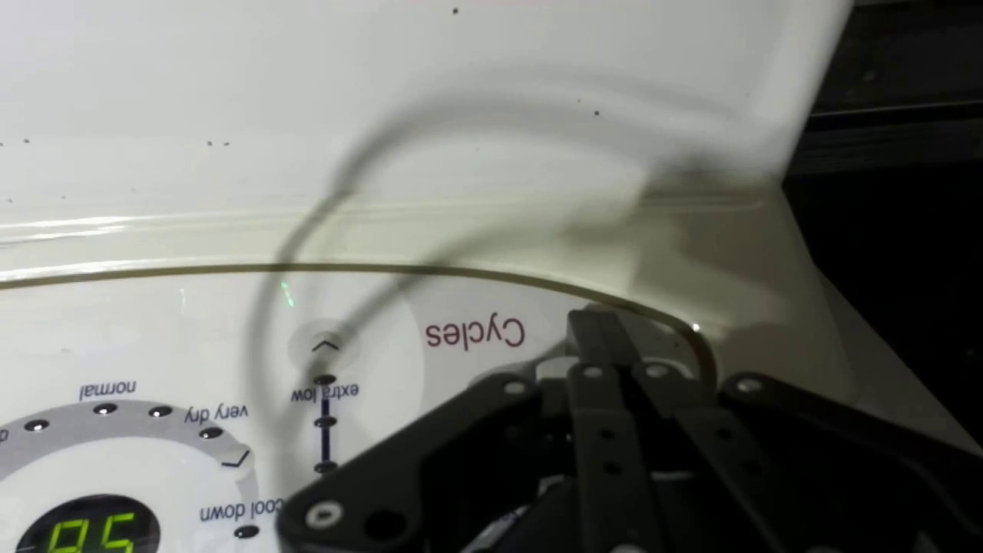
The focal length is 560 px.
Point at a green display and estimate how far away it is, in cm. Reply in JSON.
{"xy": [100, 523], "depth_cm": 14.7}
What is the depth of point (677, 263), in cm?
19.2
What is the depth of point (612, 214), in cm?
20.2
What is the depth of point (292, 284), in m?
0.18
